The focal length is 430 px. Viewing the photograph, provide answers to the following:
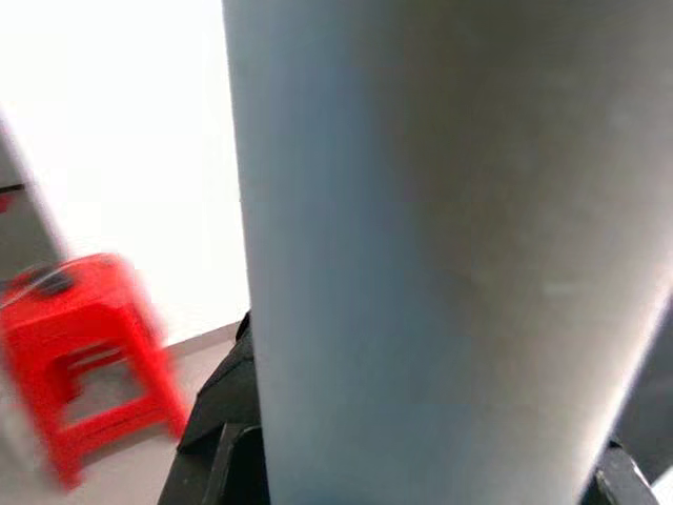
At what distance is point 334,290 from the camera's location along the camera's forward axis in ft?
0.154

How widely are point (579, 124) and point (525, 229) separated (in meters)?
0.011

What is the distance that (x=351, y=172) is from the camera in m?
0.041

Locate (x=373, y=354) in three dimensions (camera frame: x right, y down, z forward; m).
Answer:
(0.004, 0.012, 0.049)

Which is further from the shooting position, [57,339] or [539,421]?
[57,339]

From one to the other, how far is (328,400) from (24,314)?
0.994 metres

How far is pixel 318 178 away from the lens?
0.043 m

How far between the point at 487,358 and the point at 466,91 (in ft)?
0.093

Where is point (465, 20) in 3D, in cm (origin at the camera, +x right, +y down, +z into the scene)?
(1.1, -1.9, 3.6)

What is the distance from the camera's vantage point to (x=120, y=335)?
35.38 inches

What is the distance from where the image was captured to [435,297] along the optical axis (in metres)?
0.045

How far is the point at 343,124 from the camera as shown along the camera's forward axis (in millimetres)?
40

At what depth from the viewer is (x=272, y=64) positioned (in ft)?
0.136

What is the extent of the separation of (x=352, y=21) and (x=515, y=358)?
38 mm

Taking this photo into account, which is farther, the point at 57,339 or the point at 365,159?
the point at 57,339

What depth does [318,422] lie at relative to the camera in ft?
0.182

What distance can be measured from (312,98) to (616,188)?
0.098ft

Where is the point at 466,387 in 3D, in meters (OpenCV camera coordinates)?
(0.015, 0.016, 0.049)

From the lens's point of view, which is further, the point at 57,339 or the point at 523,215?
the point at 57,339

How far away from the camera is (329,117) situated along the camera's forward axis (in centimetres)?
4.0
